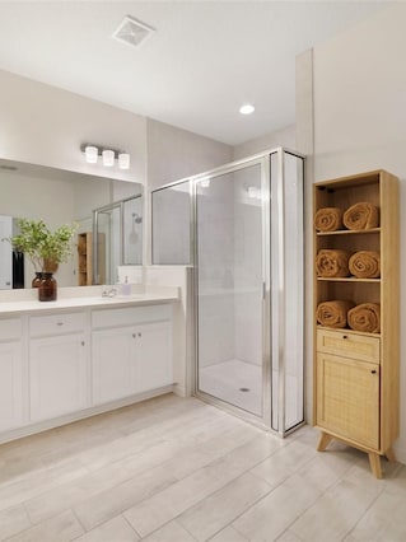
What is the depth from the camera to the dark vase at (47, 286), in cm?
273.2
